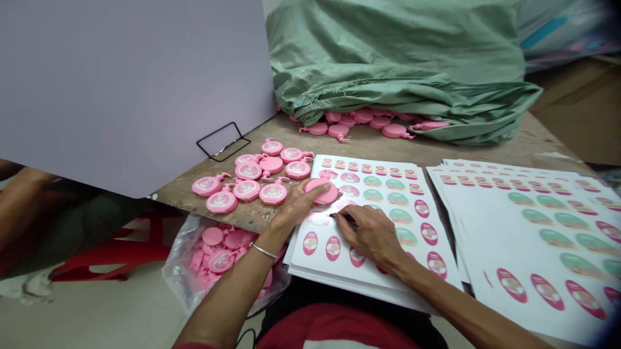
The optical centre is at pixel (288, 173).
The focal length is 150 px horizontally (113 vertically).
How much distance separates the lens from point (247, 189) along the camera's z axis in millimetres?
364

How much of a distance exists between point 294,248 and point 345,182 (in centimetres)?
21.3

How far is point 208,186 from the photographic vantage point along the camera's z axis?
376 mm

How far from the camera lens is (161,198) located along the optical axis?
39.6 centimetres

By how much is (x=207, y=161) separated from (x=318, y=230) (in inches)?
16.37

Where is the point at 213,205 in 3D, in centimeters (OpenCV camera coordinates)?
(-16.9, 9.7, 34.1)

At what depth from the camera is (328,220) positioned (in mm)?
298

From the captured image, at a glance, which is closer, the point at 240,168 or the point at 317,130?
the point at 240,168

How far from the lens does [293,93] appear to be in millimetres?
493

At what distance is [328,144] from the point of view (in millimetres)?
494

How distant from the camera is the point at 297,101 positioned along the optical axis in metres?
0.454

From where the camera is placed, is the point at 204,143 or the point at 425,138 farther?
the point at 425,138

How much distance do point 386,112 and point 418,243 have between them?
53.1 centimetres

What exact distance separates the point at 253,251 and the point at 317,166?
0.277m

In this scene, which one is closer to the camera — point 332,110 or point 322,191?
point 322,191

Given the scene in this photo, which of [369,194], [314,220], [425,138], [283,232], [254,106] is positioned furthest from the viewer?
[254,106]

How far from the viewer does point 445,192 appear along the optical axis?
0.340 metres

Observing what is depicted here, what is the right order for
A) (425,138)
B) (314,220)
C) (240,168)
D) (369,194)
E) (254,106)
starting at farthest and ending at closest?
(254,106) → (425,138) → (240,168) → (369,194) → (314,220)

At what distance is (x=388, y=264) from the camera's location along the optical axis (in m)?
0.213

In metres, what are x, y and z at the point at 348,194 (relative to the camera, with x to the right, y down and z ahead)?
(0.134, 0.062, 0.336)

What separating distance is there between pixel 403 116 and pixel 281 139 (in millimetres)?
436

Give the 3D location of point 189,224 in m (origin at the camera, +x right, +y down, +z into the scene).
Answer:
(-0.277, 0.190, 0.421)

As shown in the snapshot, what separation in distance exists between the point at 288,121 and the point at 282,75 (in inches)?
7.14
